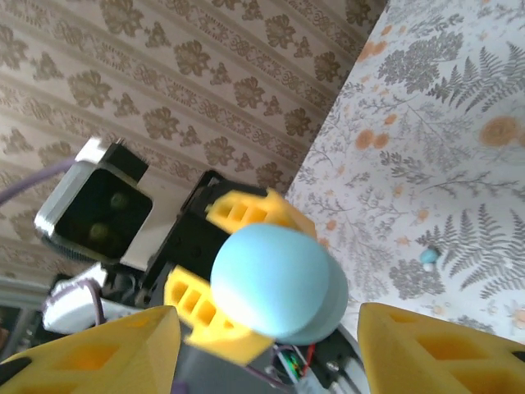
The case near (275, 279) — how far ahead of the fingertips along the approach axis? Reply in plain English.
2.3 centimetres from the fingertips.
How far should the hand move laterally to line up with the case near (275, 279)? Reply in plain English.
0.3 centimetres to the right, roughly.
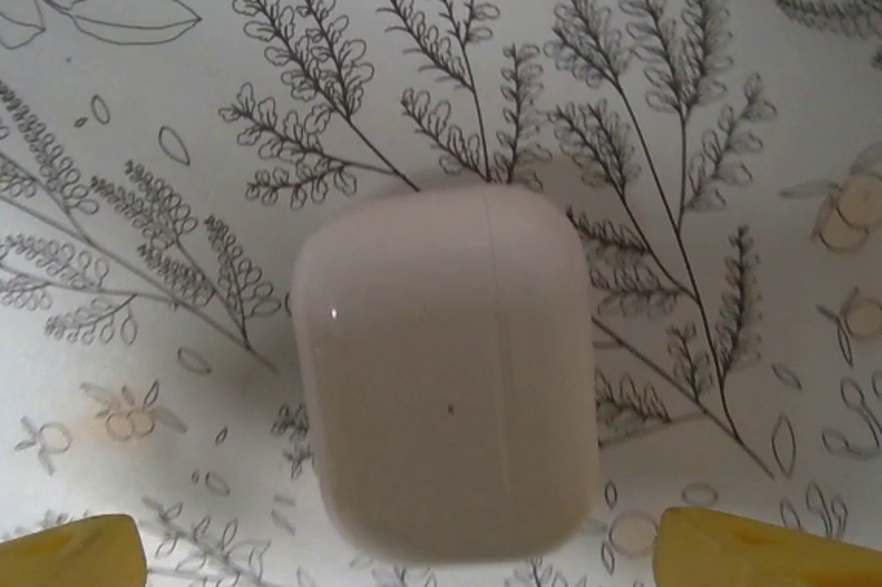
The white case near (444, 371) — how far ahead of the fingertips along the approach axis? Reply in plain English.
0.7 centimetres from the fingertips.
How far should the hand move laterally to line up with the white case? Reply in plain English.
0.7 centimetres to the right, roughly.
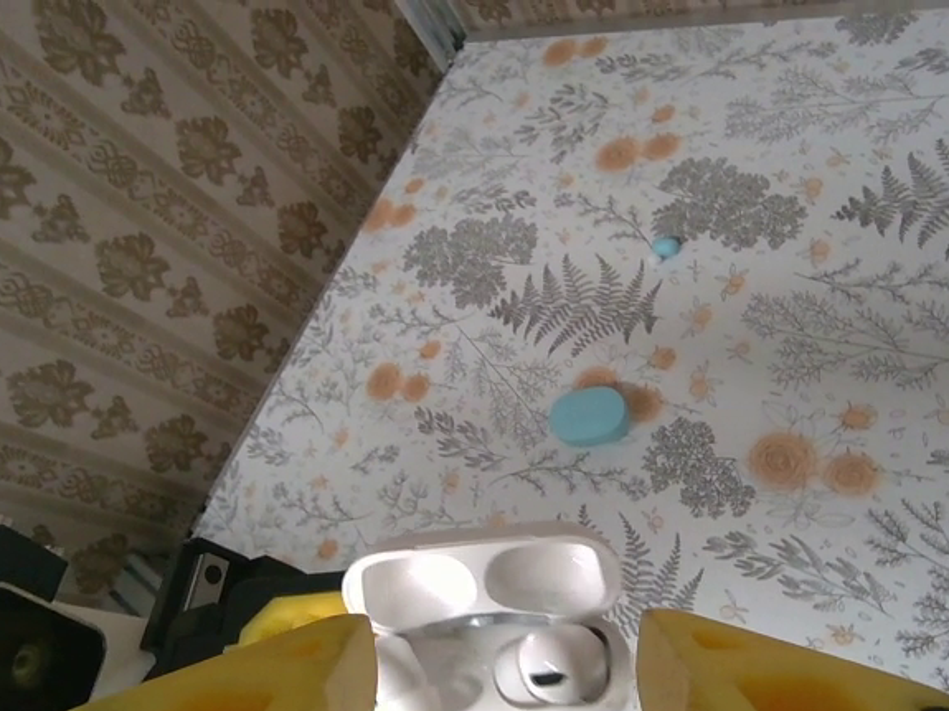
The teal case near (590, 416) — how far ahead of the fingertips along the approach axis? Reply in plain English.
35.6 centimetres from the fingertips.
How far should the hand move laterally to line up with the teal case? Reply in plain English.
6.9 centimetres to the right, roughly.
